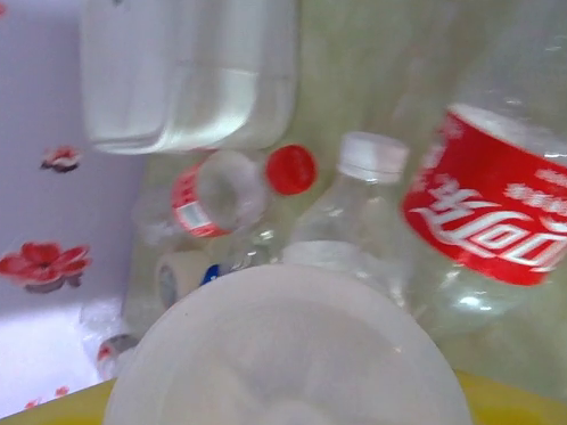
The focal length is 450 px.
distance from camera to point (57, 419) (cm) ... 7
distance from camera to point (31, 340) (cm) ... 64
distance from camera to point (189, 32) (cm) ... 27
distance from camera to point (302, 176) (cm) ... 27
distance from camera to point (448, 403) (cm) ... 6
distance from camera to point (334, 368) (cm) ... 7
